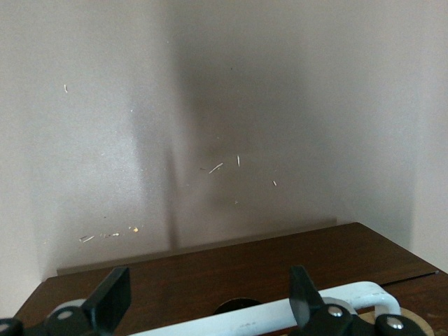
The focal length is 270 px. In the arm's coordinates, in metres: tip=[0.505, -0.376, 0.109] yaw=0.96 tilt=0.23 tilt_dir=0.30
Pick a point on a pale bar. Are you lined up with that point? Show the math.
Pale bar: at (246, 318)
Where the gripper would land: (195, 206)
Offset right in the image ~ 0.016 m
Offset up in the image ~ -0.014 m
Image right, in the arm's axes = (cos(yaw), sin(yaw)) = (cos(0.96), sin(0.96)) = (0.574, 0.819)
Image up, in the arm's axes = (-sin(yaw), cos(yaw)) = (-0.819, 0.574)
Move = offset right * image right + offset up * image up = 0.016 * (0.574, 0.819) + (-0.014) * (-0.819, 0.574) = (0.021, 0.005) m
Target = tip + move = (0.505, -0.376) + (0.021, 0.005) = (0.526, -0.371) m
Length of the move = sqrt(0.021**2 + 0.005**2) = 0.022 m
Lined up (within 0.02 m)? 0.022 >= 0.02, so no
